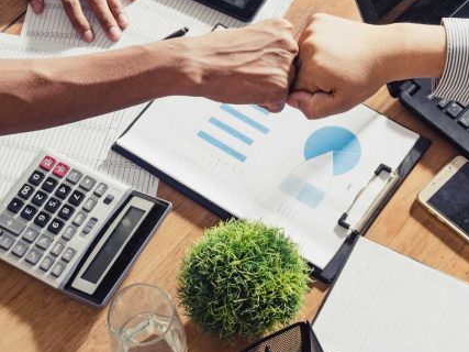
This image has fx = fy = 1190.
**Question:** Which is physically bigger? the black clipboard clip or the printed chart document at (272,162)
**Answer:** printed chart document

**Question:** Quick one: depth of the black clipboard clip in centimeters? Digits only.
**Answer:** 147

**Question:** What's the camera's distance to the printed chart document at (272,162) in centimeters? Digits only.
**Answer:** 150

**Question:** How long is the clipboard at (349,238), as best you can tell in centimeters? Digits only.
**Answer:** 34

